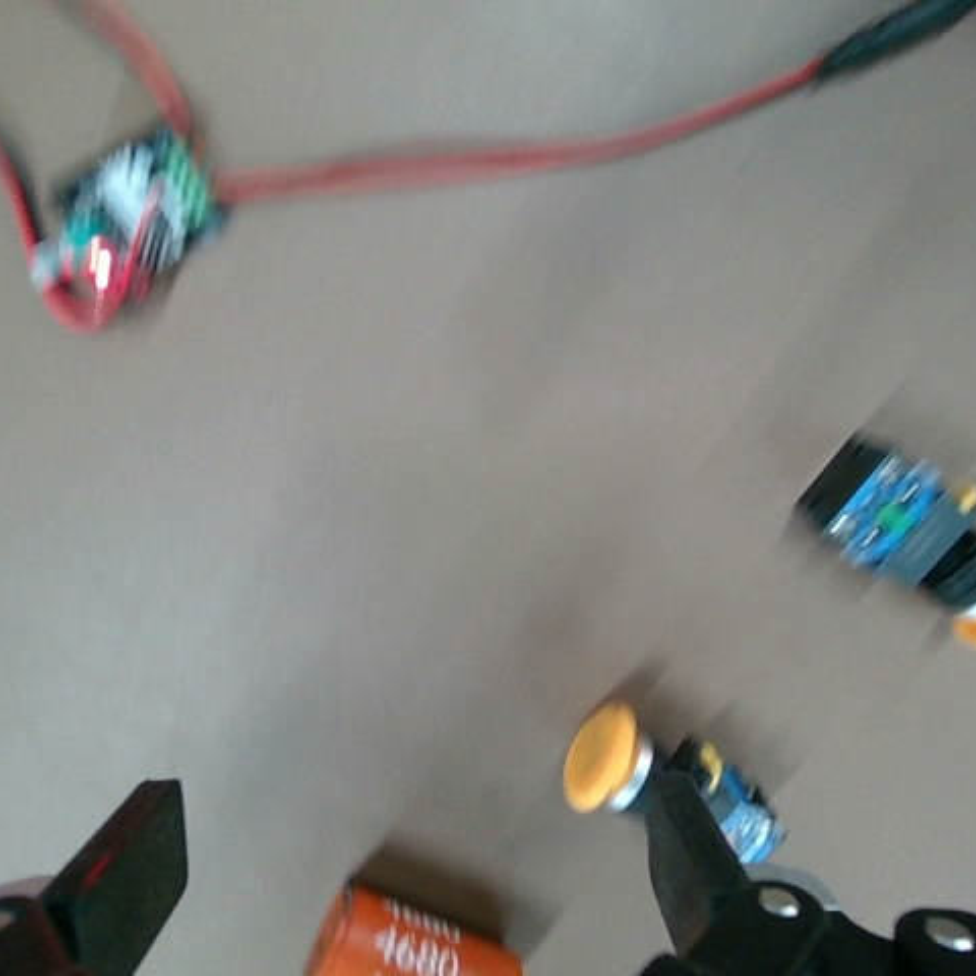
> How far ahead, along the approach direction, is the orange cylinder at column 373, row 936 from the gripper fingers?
0.130 m
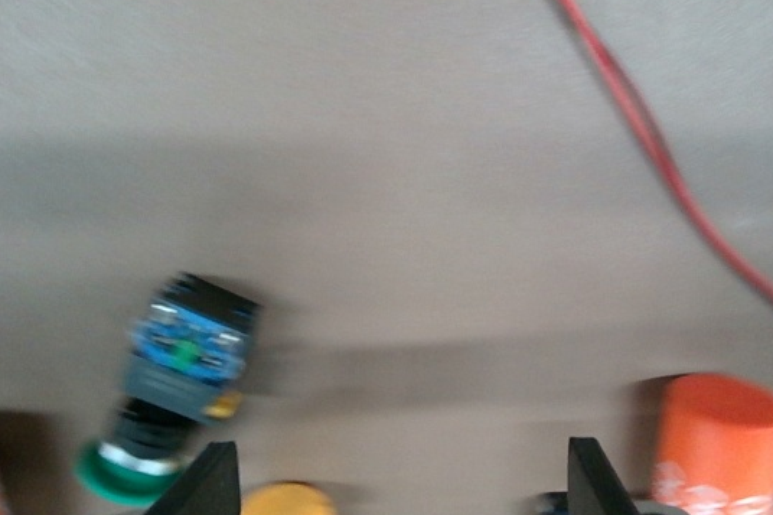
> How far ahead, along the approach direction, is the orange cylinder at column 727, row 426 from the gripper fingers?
0.049 m
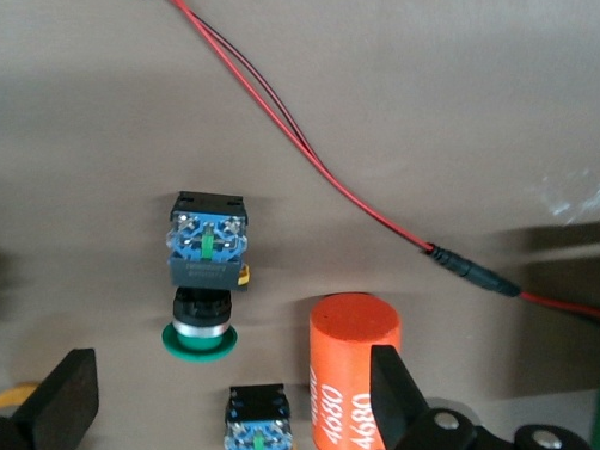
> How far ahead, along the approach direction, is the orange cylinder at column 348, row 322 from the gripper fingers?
0.069 m
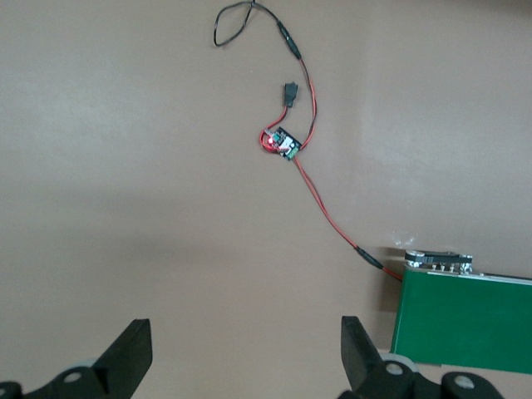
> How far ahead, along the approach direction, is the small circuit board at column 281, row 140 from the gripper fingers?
0.382 m
